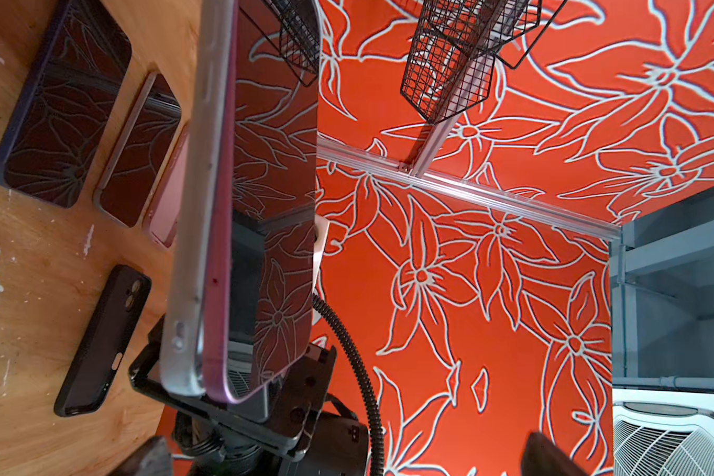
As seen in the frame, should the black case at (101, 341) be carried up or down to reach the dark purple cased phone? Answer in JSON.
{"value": "up"}
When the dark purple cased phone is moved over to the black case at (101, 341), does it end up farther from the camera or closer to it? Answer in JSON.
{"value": "farther"}
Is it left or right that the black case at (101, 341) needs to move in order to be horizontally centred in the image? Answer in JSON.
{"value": "right"}
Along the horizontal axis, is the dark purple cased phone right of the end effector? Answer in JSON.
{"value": false}
